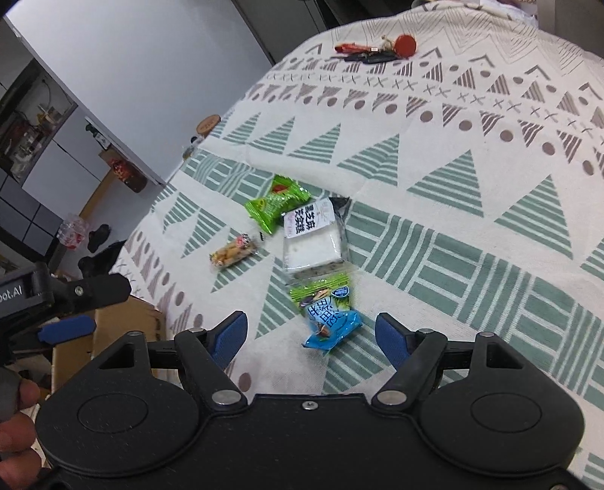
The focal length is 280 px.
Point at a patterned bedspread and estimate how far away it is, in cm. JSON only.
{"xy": [466, 152], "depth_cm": 23.0}
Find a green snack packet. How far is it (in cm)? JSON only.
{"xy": [286, 196], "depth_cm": 28.3}
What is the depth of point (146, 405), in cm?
4.7
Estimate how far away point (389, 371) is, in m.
0.176
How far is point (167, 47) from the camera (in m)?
0.974
